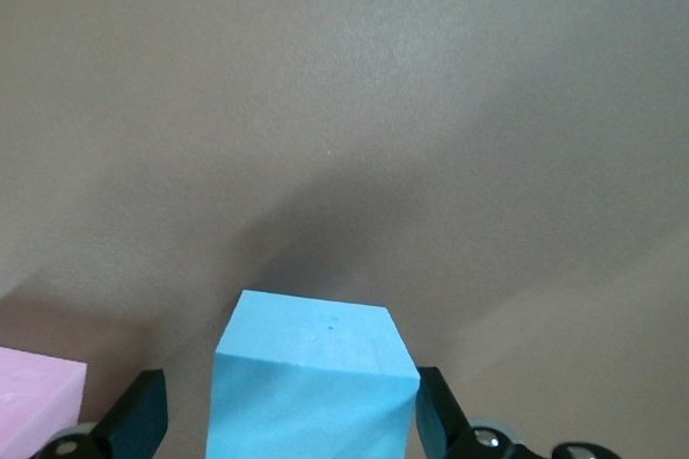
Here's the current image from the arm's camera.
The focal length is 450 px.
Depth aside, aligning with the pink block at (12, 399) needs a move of ten centimetres to the left and one centimetre down.
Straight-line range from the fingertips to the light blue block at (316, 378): four centimetres.
